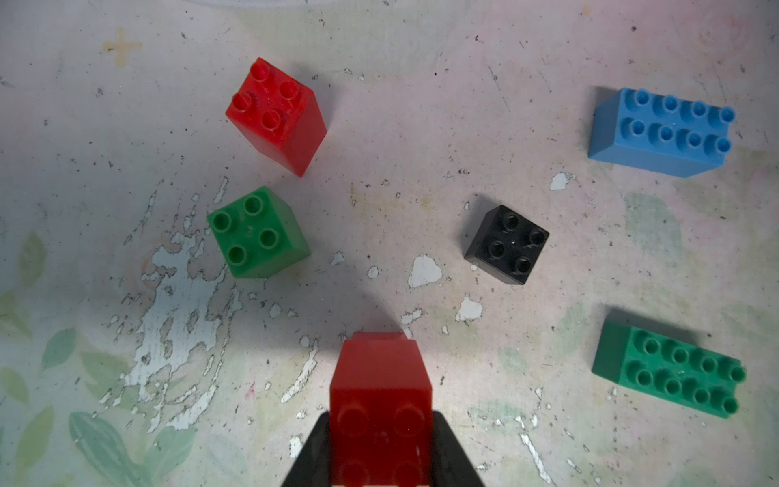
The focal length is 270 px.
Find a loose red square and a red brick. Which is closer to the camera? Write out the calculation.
Loose red square: at (276, 114), depth: about 12.8 cm
Red brick: at (381, 401), depth: about 8.4 cm
Depths: 8.4 < 12.8
Closer: red brick
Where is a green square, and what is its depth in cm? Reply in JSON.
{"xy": [257, 231], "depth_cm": 12.9}
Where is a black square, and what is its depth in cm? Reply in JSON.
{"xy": [507, 244], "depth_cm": 14.9}
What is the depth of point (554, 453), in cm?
16.6
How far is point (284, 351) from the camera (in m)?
0.17
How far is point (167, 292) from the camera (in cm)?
16.6
